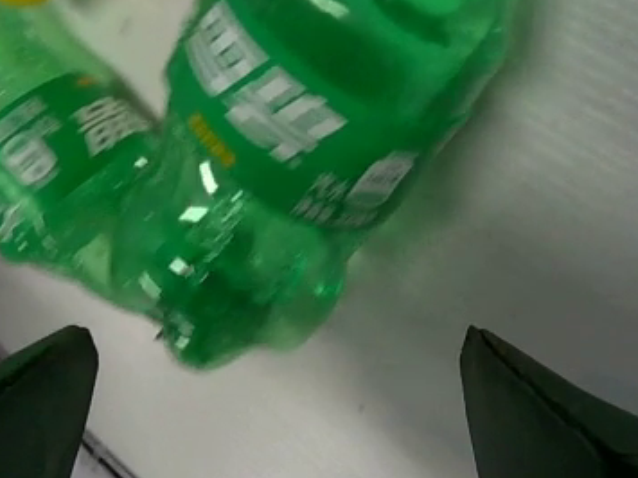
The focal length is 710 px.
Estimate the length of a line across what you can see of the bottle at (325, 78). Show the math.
Real size ≈ 5.6 cm
Endpoints: (190, 17), (450, 136)
Apparent size = √((450 − 190)² + (136 − 17)²) = 286 px
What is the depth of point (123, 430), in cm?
32.5
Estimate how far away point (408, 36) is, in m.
0.13
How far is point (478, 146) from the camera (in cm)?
17.2
